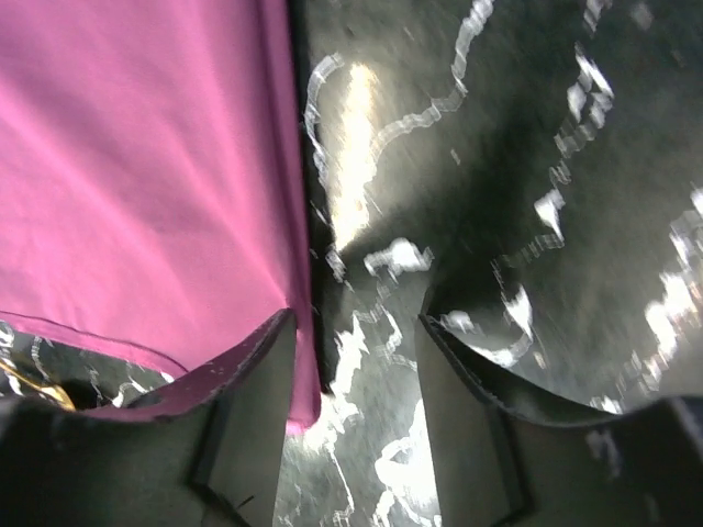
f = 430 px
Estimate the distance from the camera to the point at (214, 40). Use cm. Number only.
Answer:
13.0
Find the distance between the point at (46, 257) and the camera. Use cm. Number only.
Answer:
22.7
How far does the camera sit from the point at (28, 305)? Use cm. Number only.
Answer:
25.9
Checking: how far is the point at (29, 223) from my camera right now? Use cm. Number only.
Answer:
21.9
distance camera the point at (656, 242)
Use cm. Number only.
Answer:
11.4
